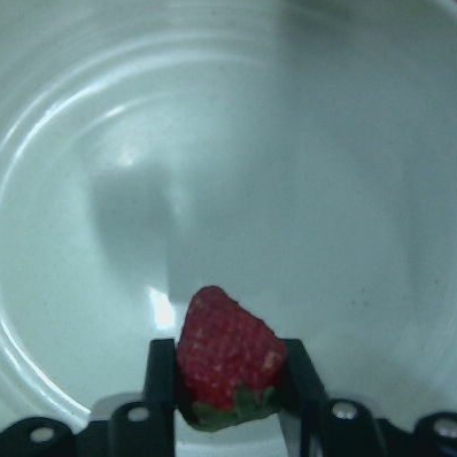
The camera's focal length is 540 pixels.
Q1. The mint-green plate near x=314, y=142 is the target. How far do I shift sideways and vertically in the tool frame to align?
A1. right: 24 mm, up: 67 mm

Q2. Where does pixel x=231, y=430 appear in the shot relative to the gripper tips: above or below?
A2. below

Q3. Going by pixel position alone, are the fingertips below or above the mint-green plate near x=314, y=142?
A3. below

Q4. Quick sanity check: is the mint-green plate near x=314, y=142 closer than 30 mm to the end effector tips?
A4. no

